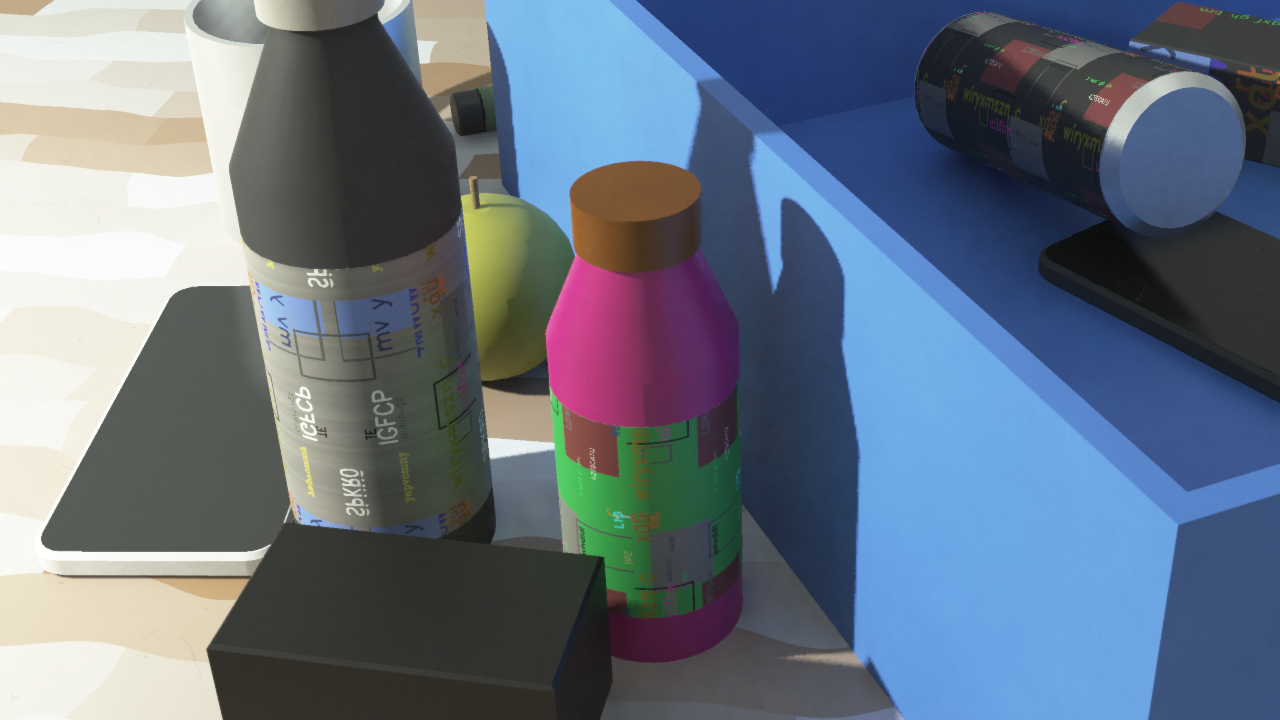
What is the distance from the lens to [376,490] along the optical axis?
17.99 inches

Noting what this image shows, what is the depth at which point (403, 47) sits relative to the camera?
2.031ft

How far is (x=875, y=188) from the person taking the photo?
25.78 inches

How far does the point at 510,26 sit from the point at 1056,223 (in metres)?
0.20

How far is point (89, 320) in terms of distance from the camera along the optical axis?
60.4 cm

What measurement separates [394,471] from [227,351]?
13.6cm

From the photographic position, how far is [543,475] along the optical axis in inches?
20.40

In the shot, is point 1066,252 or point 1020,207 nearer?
point 1066,252

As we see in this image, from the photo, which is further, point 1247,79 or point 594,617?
point 1247,79

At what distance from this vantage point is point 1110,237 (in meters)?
0.60

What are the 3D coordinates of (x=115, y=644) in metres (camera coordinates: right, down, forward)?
(-0.137, 0.075, 0.464)

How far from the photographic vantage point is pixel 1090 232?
60.3 cm

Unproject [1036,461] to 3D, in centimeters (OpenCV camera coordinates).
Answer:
(7.6, 1.9, 33.7)

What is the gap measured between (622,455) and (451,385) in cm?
6.1

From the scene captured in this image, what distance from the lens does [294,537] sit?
0.43 meters

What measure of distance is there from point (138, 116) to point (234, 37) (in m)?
0.11

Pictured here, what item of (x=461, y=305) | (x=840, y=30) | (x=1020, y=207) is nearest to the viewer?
(x=461, y=305)

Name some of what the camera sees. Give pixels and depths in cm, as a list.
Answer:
- can (1083,121): 55.8 cm
- phone (179,455): 52.0 cm
